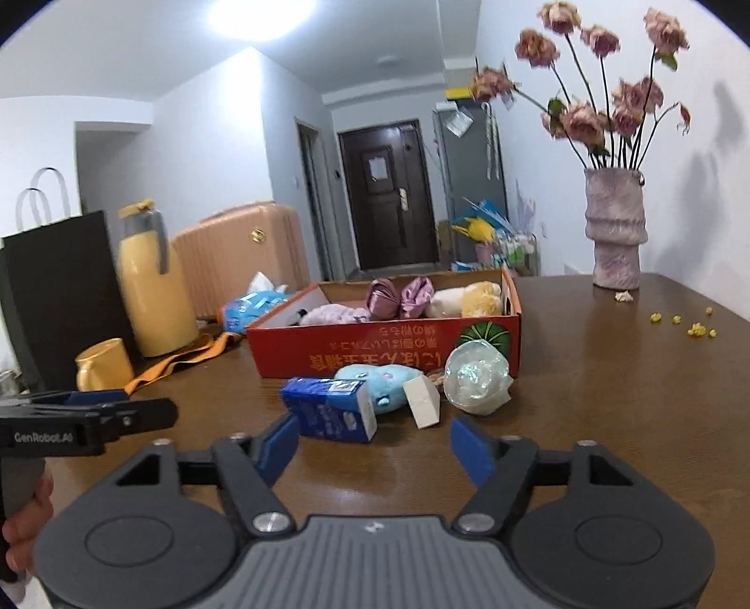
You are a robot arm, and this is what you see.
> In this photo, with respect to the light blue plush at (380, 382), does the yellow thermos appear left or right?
Left.
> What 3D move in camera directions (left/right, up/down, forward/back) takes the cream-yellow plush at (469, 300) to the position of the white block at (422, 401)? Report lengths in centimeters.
Left 8.6 centimeters / down 10.8 centimeters / back 16.1 centimeters.
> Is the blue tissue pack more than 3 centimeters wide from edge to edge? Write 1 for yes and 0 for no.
1
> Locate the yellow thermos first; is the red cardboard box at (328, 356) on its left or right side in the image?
Right.
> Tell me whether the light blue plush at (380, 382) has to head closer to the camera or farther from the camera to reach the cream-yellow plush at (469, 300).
Farther.
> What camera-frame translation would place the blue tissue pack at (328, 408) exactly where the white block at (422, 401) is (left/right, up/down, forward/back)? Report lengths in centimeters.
Right 8.1 centimeters / up 0.3 centimeters / forward 1.4 centimeters.
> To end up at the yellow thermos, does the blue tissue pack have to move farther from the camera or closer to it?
Farther.
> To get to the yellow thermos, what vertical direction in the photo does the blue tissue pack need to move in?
Up.
